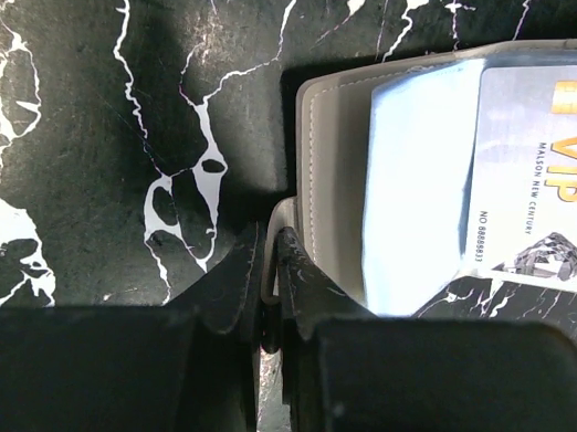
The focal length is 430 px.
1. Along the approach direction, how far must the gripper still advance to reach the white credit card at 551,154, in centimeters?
about 2.0 cm
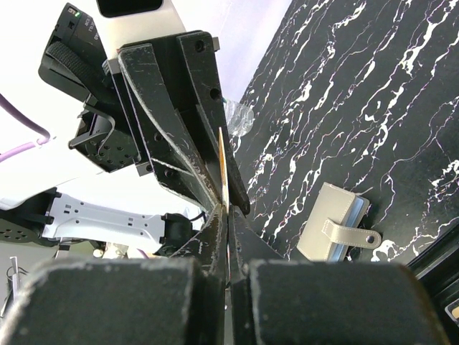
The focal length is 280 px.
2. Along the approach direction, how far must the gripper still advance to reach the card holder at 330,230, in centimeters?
about 8.8 cm
